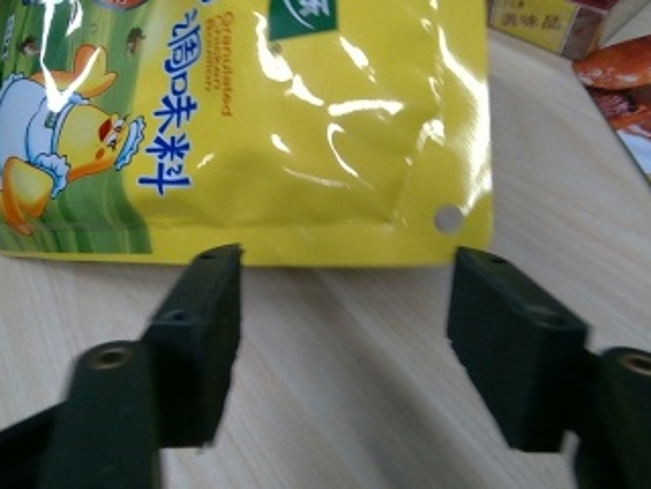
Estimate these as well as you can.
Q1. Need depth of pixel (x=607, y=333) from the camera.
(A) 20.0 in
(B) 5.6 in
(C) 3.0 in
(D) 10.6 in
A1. B

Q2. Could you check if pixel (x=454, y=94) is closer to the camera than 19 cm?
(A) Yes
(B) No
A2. A

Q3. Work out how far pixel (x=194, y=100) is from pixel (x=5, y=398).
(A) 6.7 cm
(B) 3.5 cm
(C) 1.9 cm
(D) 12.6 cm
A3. D

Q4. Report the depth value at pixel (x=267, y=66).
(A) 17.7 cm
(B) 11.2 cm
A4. B

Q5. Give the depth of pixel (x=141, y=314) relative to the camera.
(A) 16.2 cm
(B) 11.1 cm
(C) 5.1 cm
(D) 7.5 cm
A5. A

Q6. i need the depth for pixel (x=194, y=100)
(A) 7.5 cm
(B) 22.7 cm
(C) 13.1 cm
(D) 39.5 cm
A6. C

